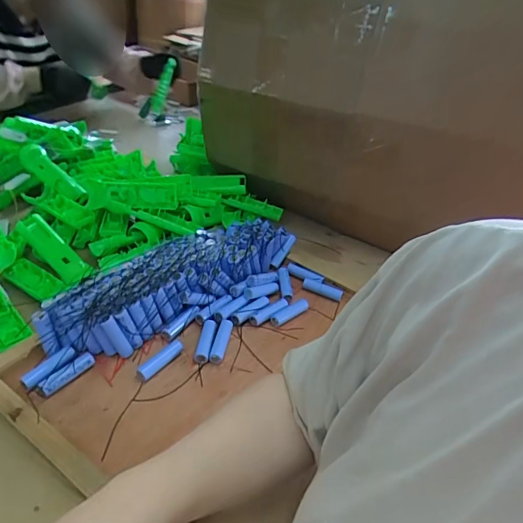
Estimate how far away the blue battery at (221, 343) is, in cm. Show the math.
Endpoints: (228, 319), (213, 363)
Physical size ≈ 6.3 cm
Size in the image = √((228 - 213)² + (363 - 319)²) = 46 px
Focal length ≈ 430 px
Distance = focal length · physical size / size in the image = 430 · 6.3 / 46 = 58.9 cm
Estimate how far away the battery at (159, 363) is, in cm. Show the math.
Endpoints: (138, 377), (182, 344)
Physical size ≈ 7.0 cm
Size in the image = √((182 - 138)² + (377 - 344)²) = 55 px
Distance = focal length · physical size / size in the image = 430 · 7.0 / 55 = 54.7 cm
